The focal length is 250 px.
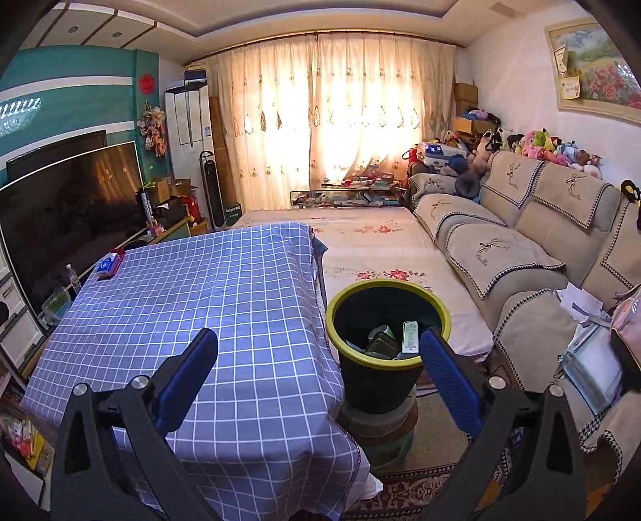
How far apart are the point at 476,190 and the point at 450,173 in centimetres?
30.0

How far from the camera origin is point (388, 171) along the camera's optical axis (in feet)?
8.795

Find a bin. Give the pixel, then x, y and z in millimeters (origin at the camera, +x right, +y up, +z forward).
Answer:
(387, 341), at (141, -162, 475)

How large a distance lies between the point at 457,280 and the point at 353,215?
4.197ft

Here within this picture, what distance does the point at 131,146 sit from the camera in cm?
149.3

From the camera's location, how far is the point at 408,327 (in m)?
0.479

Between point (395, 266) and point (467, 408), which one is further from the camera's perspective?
point (395, 266)

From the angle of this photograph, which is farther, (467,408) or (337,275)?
(337,275)

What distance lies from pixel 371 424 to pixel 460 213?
1487mm

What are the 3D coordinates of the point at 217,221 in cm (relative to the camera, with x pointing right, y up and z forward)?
(-112.0, 45.8, 255.0)

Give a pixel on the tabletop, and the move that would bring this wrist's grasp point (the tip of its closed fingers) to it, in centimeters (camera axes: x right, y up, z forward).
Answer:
(224,305), offset (-16.2, -3.7, 27.0)

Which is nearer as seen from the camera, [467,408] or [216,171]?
[467,408]

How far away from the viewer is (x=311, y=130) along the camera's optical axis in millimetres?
2564

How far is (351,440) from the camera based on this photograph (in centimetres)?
23.1

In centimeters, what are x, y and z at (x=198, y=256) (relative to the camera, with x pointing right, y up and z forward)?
(-29.6, 1.4, 56.1)

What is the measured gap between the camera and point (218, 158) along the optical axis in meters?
2.566

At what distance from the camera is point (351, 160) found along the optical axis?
8.845 feet

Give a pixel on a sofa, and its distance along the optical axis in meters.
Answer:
[521, 257], 0.869 meters

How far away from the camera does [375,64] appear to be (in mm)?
2067

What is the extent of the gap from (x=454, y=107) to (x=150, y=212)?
11.306ft
